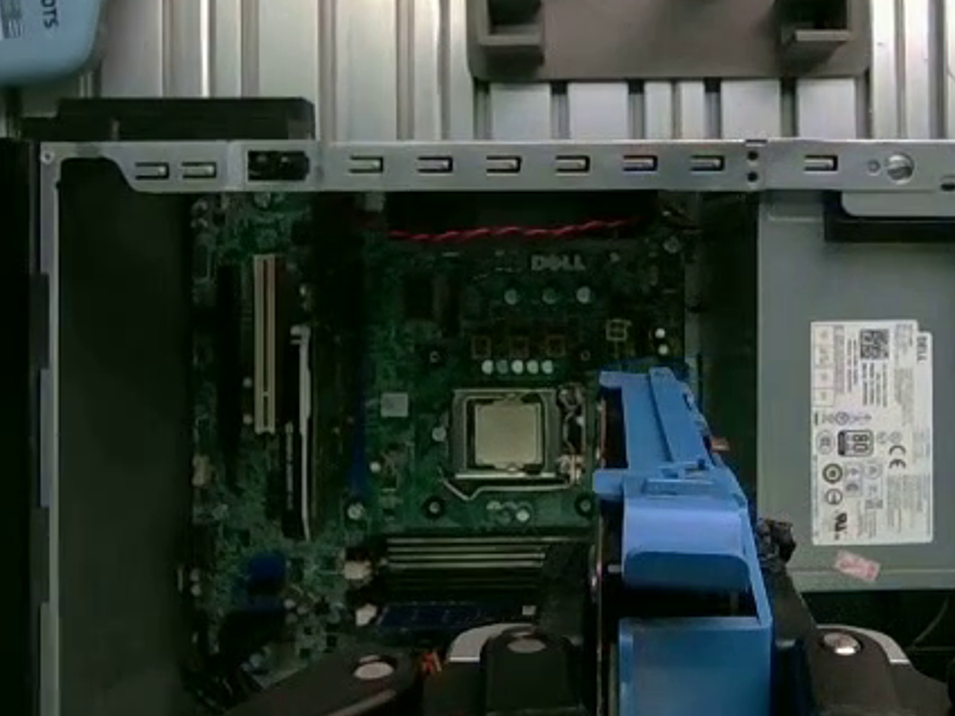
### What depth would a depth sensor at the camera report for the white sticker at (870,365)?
It's 12.1 inches away.

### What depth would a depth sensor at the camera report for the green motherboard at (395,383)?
It's 17.4 inches away.

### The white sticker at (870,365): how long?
I'd say 3.0 inches.

